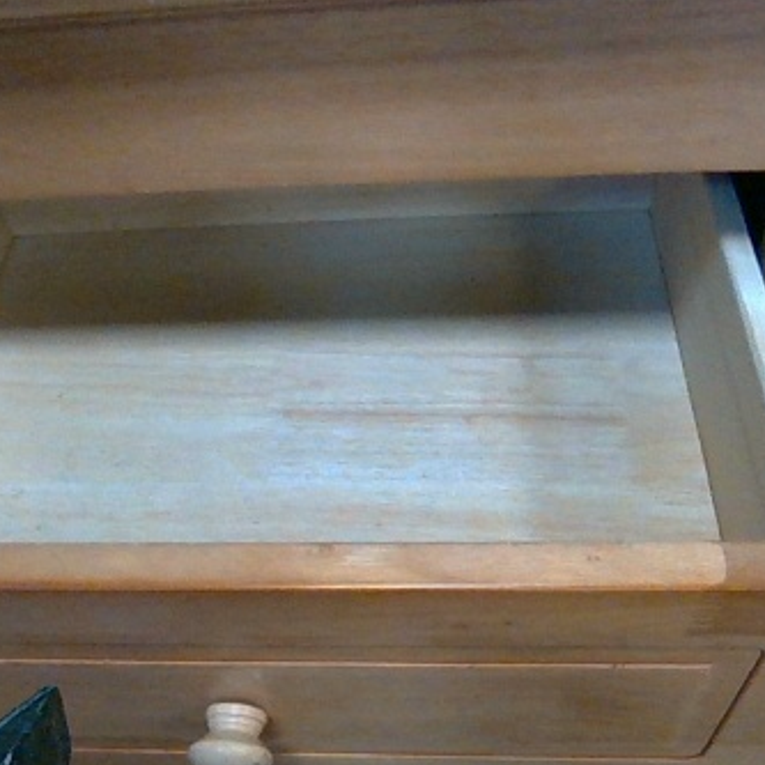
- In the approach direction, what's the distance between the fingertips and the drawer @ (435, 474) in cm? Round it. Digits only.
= 25
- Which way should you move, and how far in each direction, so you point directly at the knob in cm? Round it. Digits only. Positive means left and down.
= 4, 12
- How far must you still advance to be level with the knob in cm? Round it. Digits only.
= 12
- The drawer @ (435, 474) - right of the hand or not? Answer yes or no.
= yes
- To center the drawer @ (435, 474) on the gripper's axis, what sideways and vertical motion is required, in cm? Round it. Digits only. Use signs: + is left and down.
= -2, 10
